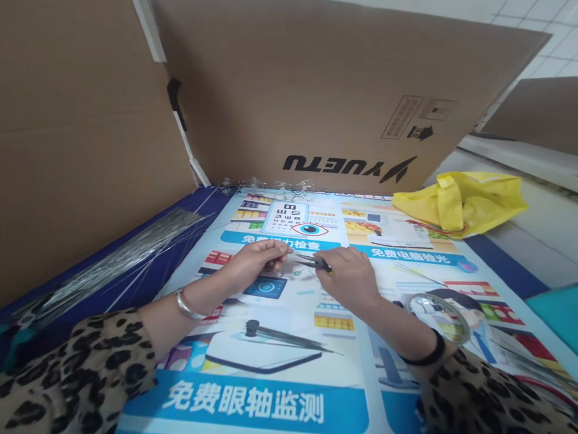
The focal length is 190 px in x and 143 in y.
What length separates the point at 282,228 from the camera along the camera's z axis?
436mm

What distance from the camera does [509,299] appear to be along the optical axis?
1.068 feet

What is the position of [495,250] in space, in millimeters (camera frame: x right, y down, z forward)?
(504, 109, 453)

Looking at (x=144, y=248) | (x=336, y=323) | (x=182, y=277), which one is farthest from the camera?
(x=144, y=248)

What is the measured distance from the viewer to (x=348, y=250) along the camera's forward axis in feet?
0.958

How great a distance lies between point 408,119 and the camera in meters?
0.420

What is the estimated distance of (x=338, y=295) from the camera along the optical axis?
0.253 m

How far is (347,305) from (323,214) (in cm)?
29.7

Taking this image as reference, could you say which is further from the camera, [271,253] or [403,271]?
[403,271]

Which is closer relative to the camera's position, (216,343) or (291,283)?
(216,343)

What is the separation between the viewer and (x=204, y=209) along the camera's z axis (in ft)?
1.560

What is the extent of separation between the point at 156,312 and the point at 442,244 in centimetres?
55.1

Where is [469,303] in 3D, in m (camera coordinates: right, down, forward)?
(0.301, 0.191, 0.311)

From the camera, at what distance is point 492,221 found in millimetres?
413

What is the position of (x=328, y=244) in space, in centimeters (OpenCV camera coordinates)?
(8.4, 7.8, 40.4)

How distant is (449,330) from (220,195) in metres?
0.591

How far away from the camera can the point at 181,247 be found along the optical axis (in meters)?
0.367

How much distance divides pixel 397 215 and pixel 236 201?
1.458 feet

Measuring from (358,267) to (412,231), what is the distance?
30.2 centimetres

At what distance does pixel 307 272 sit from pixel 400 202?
393 millimetres

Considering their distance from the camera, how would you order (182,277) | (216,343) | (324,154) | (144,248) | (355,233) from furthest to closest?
(324,154), (355,233), (144,248), (182,277), (216,343)

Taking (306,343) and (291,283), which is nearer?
(306,343)

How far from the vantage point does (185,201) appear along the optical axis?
0.501m
